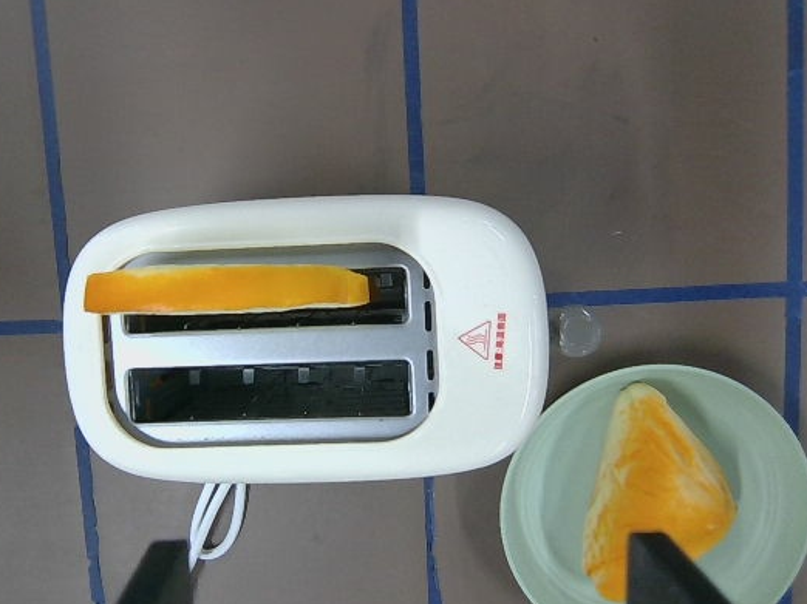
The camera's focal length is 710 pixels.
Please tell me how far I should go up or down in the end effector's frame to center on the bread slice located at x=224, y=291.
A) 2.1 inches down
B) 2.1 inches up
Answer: B) 2.1 inches up
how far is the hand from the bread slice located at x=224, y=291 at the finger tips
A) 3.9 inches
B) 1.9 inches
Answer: A) 3.9 inches
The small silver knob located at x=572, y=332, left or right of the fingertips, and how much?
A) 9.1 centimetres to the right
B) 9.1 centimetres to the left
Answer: A) 9.1 centimetres to the right
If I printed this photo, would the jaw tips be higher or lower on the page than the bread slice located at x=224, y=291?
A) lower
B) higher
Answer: A) lower
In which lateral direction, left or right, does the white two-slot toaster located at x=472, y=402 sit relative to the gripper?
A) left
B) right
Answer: B) right
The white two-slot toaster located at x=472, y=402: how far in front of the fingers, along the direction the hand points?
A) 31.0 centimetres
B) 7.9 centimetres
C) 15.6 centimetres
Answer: C) 15.6 centimetres
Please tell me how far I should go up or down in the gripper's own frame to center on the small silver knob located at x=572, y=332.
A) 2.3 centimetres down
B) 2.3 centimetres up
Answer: B) 2.3 centimetres up
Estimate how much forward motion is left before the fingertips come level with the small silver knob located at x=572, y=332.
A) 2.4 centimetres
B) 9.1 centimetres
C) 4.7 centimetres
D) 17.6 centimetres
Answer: D) 17.6 centimetres
